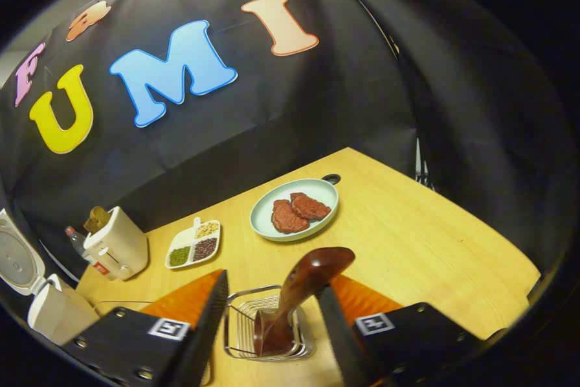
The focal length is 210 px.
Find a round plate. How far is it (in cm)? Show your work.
Position in the image: (318, 188)
Endpoints: (250, 225), (338, 196)
Size in pixels = √((338 - 250)² + (225 - 196)²) = 93 px
Physical size ≈ 20.4 cm
Distance from the camera = focal length × physical size / size in pixels = 210 × 20.4 / 93 = 46.1 cm
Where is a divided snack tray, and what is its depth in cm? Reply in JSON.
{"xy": [185, 238], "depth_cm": 51.7}
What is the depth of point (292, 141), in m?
0.610
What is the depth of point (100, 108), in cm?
46.5
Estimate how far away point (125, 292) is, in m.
0.395
